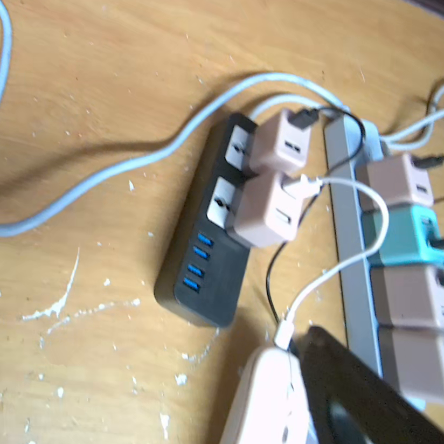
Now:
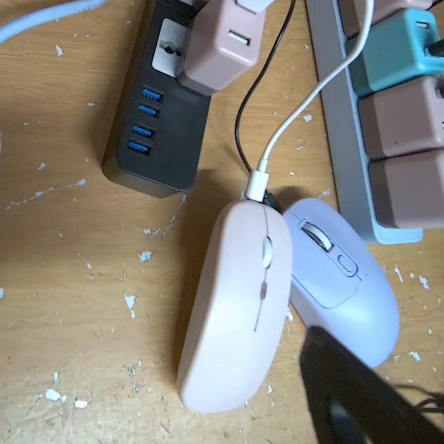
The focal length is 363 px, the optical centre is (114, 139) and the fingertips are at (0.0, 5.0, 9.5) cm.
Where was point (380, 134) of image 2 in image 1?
[388, 304]
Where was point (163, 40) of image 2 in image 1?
[217, 195]
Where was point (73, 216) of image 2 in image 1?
[126, 332]
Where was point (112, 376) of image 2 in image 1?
out of view
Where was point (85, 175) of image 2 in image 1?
[140, 296]
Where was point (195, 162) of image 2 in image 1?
[235, 305]
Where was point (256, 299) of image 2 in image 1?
[278, 442]
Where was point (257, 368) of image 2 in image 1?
out of view
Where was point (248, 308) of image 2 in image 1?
out of view
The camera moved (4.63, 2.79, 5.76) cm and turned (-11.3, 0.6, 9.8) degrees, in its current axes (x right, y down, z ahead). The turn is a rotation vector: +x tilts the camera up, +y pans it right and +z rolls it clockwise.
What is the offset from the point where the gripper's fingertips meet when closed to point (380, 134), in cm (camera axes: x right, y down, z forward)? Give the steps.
In image 1: (388, 304)
Lens distortion: small, but non-square pixels can throw off triangulation
Estimated depth: about 23.4 cm
Right of the camera = (x - centre x) * depth / focal length = (380 - 114) * 23.4 / 363 = 17.1 cm
Down from the camera = (y - centre y) * depth / focal length = (134 - 139) * 23.4 / 363 = -0.3 cm
From the fingertips = (right, down, depth) - fingertips = (17.1, -0.3, 23.4) - (0.0, 5.0, 9.5) = (17.1, -5.3, 13.9) cm
If I closed now, would that point be between the fingertips? no
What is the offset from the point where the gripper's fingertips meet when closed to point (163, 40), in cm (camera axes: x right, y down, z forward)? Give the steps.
In image 1: (217, 195)
Lens distortion: small, but non-square pixels can throw off triangulation
Estimated depth: about 21.8 cm
Right of the camera: about 3.0 cm
Down from the camera: about -5.5 cm
From the fingertips = (right, down, depth) - fingertips = (3.0, -5.5, 21.8) - (0.0, 5.0, 9.5) = (3.0, -10.5, 12.3) cm
If I closed now, would that point be between the fingertips? no
